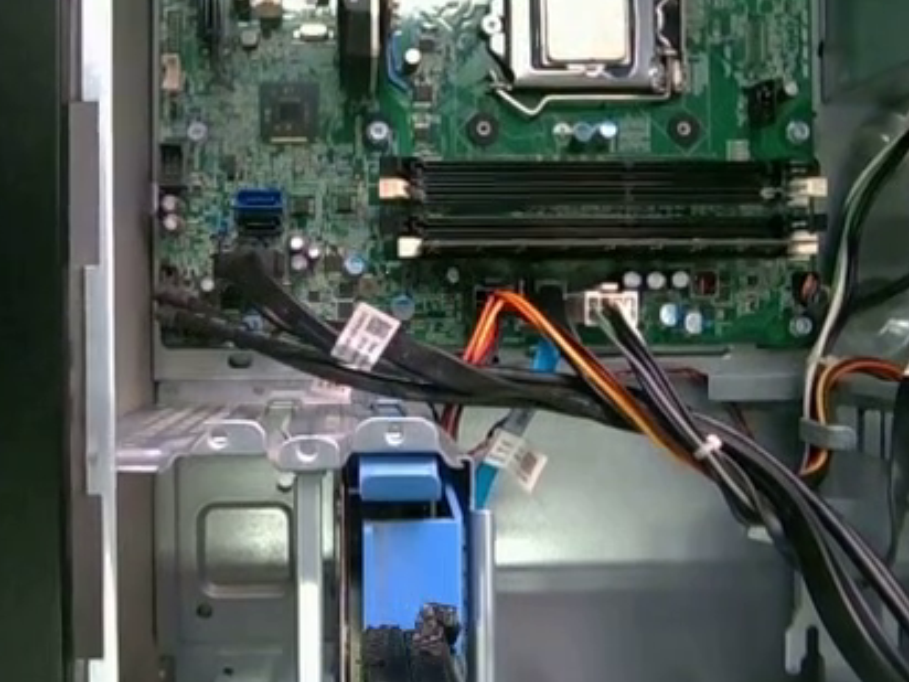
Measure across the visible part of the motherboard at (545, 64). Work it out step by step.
Real size ≈ 24.3 cm
Edges: (157, 64), (810, 64)
Apparent size = 810 - 157 = 653 px
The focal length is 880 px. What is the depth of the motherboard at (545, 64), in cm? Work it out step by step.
Distance from the camera = focal length · real size / apparent size = 880 · 24.3 / 653 = 32.7 cm
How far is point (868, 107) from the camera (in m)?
0.34
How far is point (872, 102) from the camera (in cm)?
33.3
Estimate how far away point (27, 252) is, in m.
0.16
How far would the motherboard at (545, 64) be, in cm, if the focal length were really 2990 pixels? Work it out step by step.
Distance from the camera = focal length · real size / apparent size = 2990 · 24.3 / 653 = 111.3 cm
